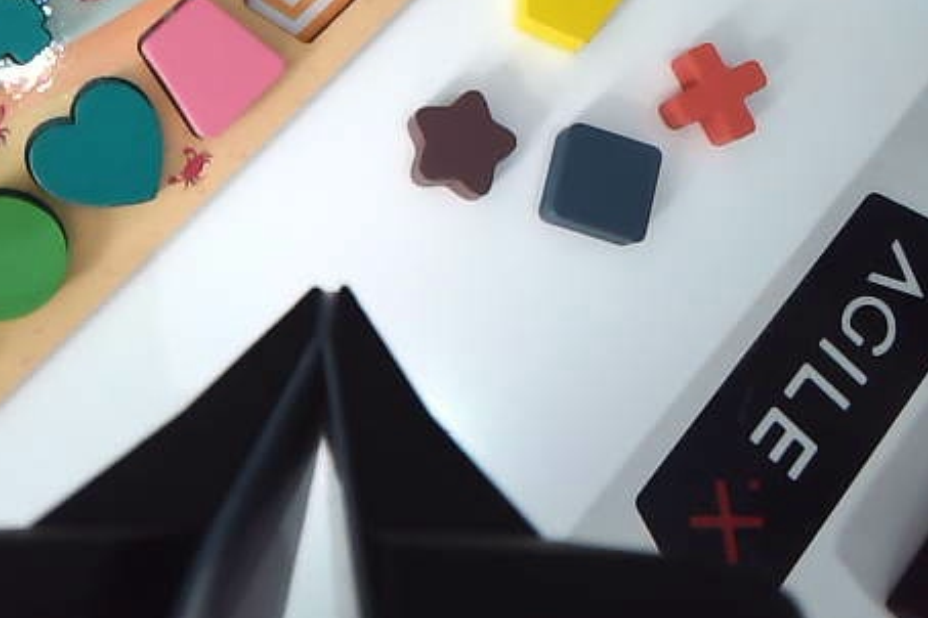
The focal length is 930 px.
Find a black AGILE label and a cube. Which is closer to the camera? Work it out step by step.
Black AGILE label: at (822, 389), depth ≈ 29.8 cm
Cube: at (601, 185), depth ≈ 25.5 cm
Depths: 25.5 < 29.8
Closer: cube
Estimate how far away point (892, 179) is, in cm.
30.9
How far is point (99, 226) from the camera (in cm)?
21.9
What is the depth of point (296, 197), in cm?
23.9
